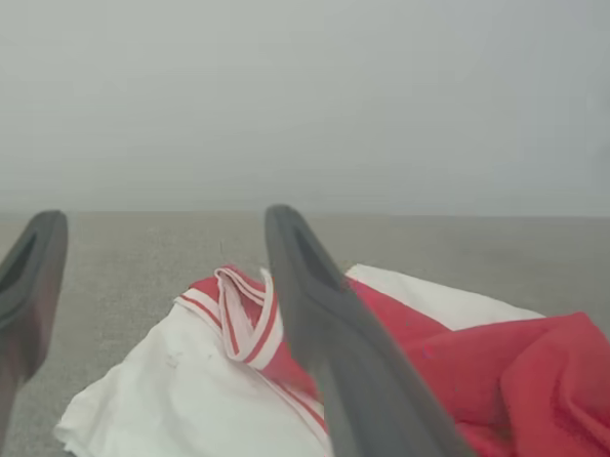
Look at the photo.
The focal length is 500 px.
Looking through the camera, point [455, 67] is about 0.69 meters away.
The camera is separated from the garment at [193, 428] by 0.26 meters.
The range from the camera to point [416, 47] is 0.66 meters.
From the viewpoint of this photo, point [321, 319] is 0.08 meters away.
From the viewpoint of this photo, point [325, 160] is 0.70 meters away.
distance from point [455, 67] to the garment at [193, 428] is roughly 0.59 meters
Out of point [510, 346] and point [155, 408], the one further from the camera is point [510, 346].
